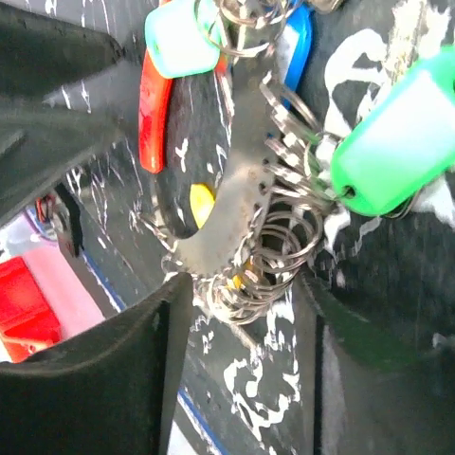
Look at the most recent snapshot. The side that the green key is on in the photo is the right.
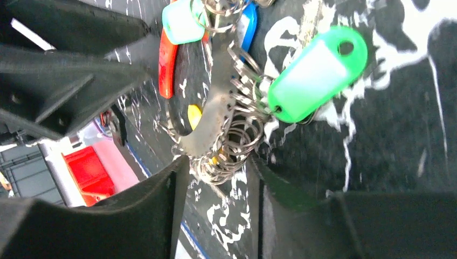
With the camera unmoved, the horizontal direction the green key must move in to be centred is left.
